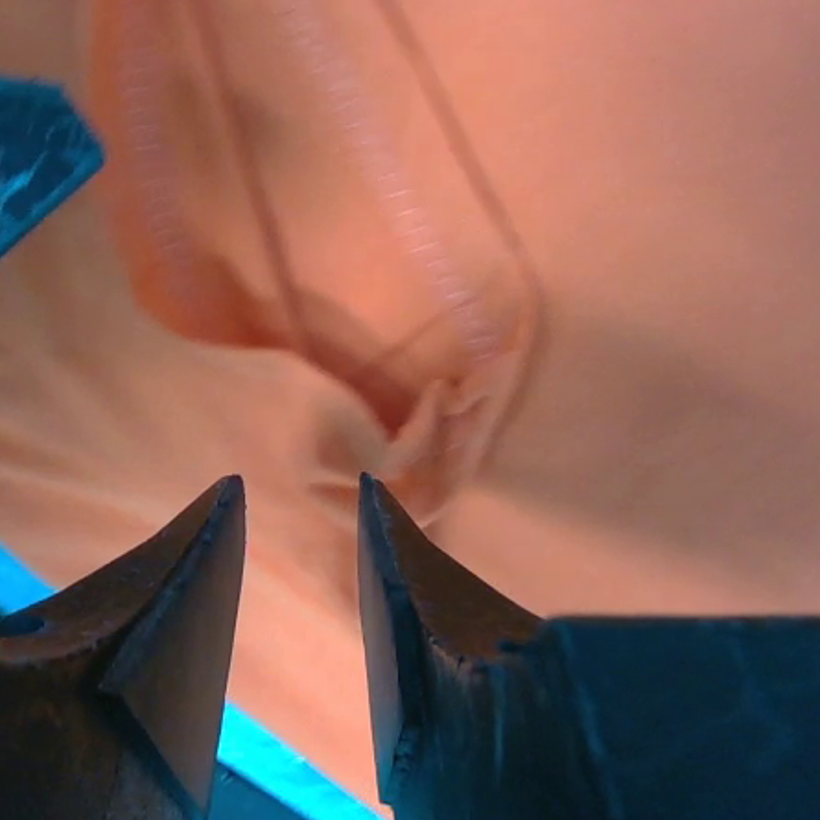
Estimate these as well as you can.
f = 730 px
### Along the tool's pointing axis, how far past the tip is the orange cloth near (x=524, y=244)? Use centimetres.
3.0 centimetres.

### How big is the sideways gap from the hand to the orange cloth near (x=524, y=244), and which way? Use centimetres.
4.3 centimetres right.

